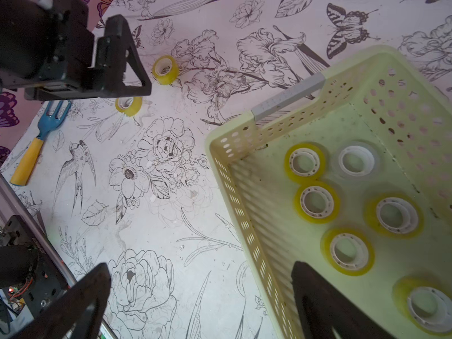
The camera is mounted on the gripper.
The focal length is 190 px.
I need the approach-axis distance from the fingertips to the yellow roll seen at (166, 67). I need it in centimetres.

34.9 centimetres

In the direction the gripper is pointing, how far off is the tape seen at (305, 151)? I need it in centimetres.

17.5 centimetres

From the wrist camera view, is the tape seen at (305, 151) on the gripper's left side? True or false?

false

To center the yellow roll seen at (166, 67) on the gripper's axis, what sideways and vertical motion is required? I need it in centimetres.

7.3 centimetres to the left and 8.4 centimetres up

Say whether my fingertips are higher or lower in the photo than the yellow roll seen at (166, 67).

lower

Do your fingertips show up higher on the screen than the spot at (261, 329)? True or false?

true

